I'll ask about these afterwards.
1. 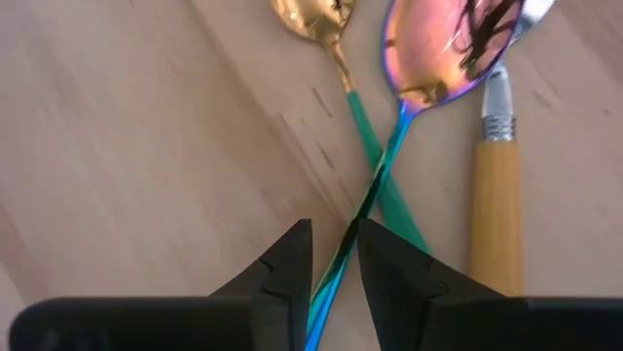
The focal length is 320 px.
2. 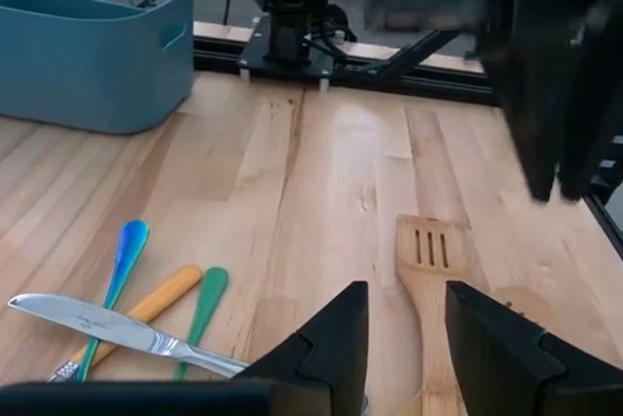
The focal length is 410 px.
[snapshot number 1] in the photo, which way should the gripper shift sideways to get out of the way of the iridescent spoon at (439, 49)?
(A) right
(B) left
(B)
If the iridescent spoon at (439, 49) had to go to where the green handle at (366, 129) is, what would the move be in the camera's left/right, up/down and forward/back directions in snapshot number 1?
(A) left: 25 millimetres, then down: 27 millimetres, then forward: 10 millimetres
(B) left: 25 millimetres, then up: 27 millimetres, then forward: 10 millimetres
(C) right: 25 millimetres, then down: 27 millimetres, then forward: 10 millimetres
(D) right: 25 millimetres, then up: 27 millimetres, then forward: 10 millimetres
(A)
